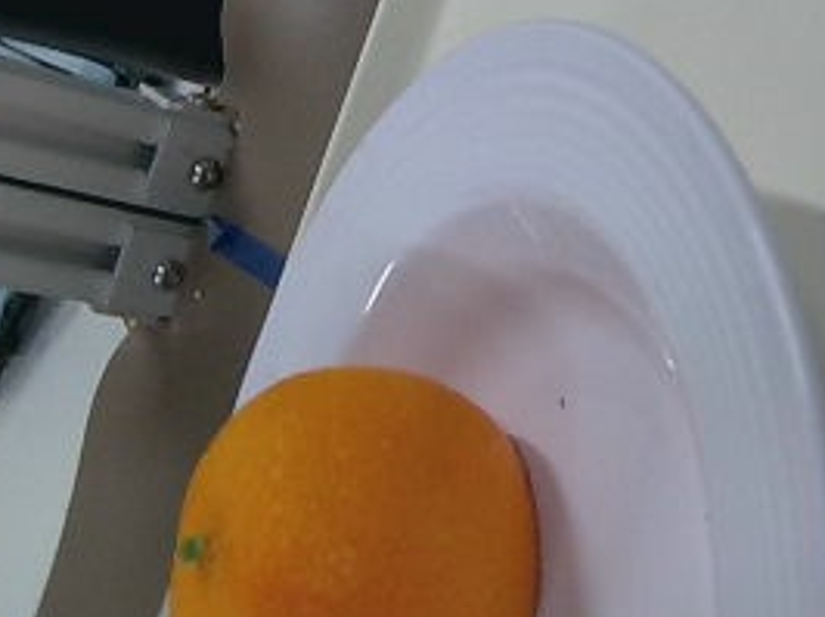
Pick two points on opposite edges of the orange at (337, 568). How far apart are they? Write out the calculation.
Physical size: about 5.8 cm
Edge pixels: (172, 568), (538, 568)
Size in pixels = 538 - 172 = 366 px
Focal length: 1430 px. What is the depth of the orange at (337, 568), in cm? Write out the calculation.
Distance = focal length * physical size / size in pixels = 1430 * 5.8 / 366 = 22.7 cm
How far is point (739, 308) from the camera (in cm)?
16.1
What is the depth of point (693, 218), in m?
0.174
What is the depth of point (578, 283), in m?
0.225
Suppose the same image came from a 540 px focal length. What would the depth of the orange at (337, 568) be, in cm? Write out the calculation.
Distance = focal length * physical size / size in pixels = 540 * 5.8 / 366 = 8.6 cm
